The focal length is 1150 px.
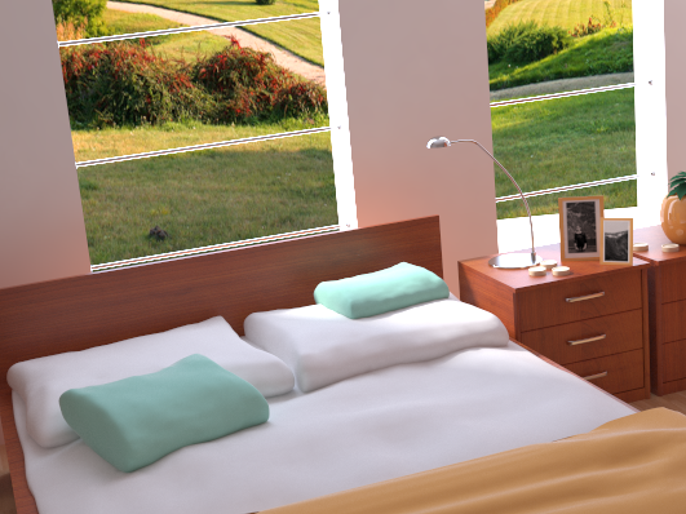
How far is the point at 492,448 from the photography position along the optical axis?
2485 mm

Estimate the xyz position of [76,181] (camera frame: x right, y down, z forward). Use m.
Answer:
(-0.82, -0.23, 3.49)

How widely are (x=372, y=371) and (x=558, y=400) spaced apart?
0.52 metres

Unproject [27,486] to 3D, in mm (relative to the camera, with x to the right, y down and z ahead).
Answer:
(-720, 524, 2585)

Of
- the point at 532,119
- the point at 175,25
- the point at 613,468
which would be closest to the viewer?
the point at 613,468

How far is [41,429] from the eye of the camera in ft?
8.93

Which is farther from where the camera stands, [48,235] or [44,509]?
[48,235]

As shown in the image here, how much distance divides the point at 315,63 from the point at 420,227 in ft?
7.75

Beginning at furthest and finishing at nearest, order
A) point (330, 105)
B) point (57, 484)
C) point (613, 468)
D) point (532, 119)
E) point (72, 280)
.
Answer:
point (532, 119) → point (330, 105) → point (72, 280) → point (57, 484) → point (613, 468)

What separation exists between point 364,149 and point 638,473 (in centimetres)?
178

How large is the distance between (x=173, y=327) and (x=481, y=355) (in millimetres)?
953

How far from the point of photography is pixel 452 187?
12.9 ft

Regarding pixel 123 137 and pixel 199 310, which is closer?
pixel 199 310

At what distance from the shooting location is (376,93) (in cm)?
376

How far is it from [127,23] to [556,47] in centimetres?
217

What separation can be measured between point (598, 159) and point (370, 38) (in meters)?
2.66

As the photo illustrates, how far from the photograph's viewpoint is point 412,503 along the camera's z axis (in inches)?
87.8

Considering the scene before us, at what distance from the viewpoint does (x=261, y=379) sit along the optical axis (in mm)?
2949

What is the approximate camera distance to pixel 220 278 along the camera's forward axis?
344cm

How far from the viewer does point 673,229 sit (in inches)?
139

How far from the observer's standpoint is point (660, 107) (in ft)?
13.7

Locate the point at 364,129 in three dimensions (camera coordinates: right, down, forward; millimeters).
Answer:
(71, -418, 3771)

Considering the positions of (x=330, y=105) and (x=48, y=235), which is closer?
(x=48, y=235)
